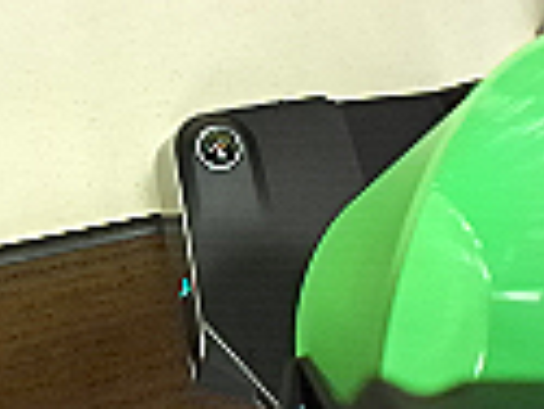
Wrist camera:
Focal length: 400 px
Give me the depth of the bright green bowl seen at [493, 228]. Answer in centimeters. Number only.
18.5
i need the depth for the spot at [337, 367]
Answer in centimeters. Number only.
12.5
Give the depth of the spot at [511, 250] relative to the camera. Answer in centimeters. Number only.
18.6
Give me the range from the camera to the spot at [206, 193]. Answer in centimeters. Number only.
46.9
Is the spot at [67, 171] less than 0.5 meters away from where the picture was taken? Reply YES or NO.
NO
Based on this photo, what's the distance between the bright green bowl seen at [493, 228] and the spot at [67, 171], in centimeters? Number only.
69.0
